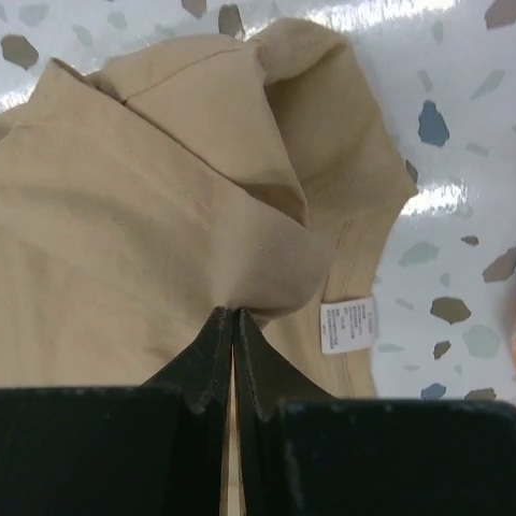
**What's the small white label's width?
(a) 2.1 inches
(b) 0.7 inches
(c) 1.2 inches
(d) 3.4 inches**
(c) 1.2 inches

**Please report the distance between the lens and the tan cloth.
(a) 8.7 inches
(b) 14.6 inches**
(a) 8.7 inches

